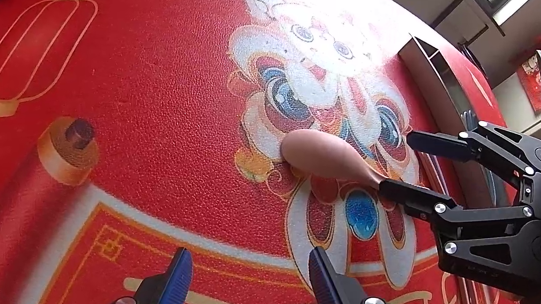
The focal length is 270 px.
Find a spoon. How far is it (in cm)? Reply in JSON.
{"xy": [321, 154], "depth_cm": 17.9}
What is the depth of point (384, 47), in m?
0.317
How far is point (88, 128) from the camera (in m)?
0.145
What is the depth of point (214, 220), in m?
0.153
